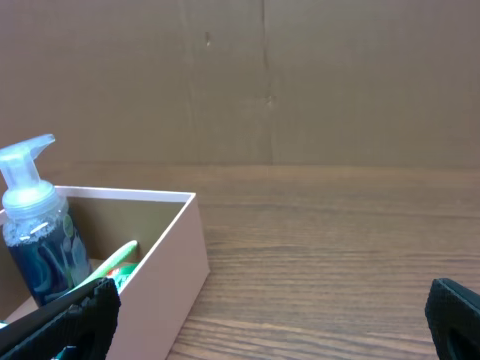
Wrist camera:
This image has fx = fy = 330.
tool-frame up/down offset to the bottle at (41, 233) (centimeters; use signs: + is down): 10
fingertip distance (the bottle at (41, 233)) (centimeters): 28
